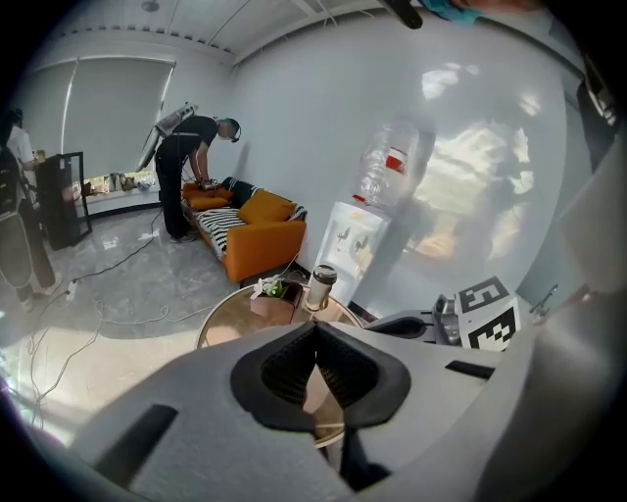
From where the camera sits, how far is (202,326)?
368mm

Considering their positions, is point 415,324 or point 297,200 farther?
point 297,200

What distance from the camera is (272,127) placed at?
4.171 feet

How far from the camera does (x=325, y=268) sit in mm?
536

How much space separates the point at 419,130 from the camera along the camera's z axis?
639 millimetres

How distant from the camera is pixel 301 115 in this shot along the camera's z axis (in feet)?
3.478

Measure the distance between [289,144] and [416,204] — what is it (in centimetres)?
119.2

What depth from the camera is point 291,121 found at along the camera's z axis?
3.713ft

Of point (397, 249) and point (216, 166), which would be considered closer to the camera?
point (397, 249)

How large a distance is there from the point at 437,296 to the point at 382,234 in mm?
652

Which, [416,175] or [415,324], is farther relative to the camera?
[416,175]

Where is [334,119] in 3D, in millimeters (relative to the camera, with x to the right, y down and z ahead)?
(154, -1004, 917)

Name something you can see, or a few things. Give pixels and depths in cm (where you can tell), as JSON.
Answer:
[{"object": "bending person", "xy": [175, 157]}, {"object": "orange sofa", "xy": [260, 234], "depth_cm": 93.1}, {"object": "tumbler", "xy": [319, 286], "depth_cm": 50.7}]

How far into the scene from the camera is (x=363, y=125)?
0.822m

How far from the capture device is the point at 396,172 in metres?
0.608

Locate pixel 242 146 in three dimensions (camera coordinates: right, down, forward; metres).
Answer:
(-0.952, -1.363, 1.615)

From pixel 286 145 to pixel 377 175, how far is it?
1038 mm

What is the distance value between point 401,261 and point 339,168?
79.4 centimetres
